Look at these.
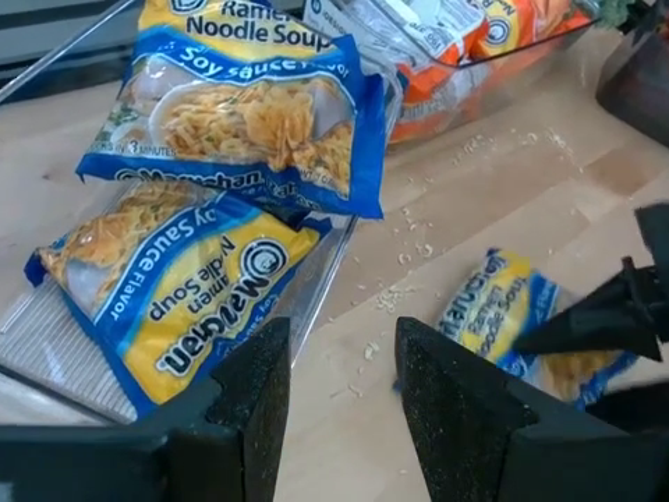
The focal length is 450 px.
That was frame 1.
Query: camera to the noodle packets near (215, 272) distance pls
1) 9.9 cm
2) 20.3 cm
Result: 2
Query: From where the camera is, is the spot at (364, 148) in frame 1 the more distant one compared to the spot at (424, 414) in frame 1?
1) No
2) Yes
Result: 2
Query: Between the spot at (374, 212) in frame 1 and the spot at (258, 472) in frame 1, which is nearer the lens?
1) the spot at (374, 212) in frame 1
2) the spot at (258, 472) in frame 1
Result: 2
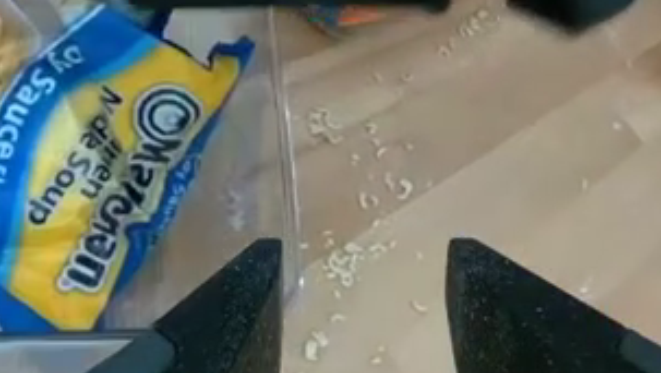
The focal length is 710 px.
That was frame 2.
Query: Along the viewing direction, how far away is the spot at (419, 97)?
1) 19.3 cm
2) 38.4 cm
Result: 2
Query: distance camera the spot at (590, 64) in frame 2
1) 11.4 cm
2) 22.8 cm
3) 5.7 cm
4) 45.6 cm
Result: 4
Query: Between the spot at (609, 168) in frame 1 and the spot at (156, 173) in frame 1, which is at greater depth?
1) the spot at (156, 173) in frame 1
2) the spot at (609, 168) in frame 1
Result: 2
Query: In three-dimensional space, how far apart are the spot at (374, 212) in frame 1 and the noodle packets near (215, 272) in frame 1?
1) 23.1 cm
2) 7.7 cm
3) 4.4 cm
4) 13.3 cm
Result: 2
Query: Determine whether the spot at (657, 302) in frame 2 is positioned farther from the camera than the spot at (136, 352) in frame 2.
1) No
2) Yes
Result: 2
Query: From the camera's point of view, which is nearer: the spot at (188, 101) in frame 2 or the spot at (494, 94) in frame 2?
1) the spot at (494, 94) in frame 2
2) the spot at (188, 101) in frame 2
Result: 2
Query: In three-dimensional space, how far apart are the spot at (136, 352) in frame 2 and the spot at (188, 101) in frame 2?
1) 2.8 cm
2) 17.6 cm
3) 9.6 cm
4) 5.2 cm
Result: 2
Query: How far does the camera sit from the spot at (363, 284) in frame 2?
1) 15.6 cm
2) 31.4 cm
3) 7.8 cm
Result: 2
